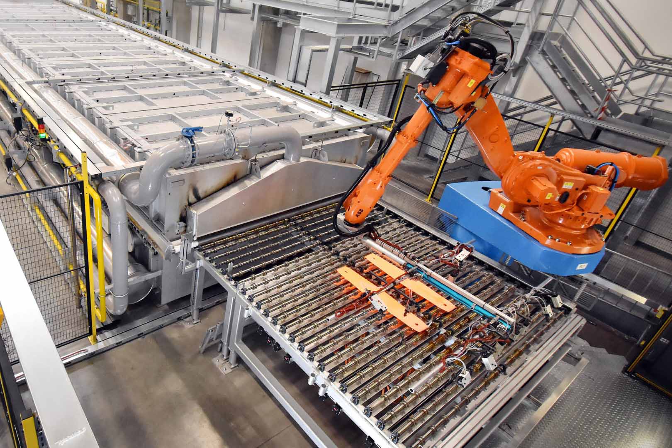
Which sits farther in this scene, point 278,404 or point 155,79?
point 155,79

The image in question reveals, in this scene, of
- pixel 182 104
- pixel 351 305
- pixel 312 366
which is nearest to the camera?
pixel 312 366

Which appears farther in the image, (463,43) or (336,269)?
(336,269)

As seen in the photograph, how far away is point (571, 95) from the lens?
20.9ft

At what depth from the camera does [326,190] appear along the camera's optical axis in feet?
15.7

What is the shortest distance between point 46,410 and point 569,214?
167 inches

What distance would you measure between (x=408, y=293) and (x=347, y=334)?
75 cm

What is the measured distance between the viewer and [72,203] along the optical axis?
134 inches

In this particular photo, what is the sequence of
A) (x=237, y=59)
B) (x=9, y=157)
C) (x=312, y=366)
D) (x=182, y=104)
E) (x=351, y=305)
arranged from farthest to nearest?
(x=237, y=59) > (x=9, y=157) > (x=182, y=104) > (x=351, y=305) > (x=312, y=366)

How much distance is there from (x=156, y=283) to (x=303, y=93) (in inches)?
128

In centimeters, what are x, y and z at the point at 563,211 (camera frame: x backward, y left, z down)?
(-394, -220, -12)

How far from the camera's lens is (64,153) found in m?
3.67

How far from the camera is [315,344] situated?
2871 mm

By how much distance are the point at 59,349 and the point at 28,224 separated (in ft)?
7.34

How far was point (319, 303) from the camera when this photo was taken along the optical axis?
326 centimetres

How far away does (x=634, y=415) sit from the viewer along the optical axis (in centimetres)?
414

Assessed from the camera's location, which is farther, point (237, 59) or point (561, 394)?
point (237, 59)

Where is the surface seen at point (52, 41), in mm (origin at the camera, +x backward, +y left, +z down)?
(-6867, 4785, -3084)

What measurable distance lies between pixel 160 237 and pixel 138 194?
19.2 inches

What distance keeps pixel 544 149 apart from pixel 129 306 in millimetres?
6795

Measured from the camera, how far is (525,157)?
3.96m

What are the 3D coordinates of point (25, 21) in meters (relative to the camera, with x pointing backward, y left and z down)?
(-7.88, 6.01, -3.91)

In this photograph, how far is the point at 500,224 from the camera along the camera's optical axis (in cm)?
444
